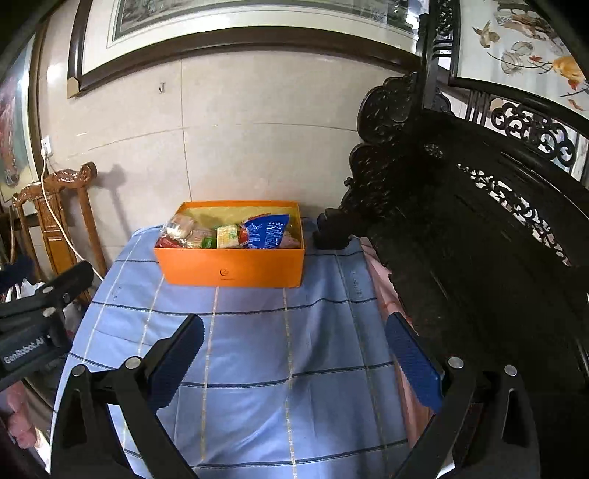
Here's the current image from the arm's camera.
Q: Could you estimate how far point (124, 296) is from the camera?
A: 17.5 inches
Q: how far between point (237, 67) and point (133, 342)
A: 25.3 inches
Q: Give the depth of point (237, 67) relative to the camera.
A: 15.3 inches
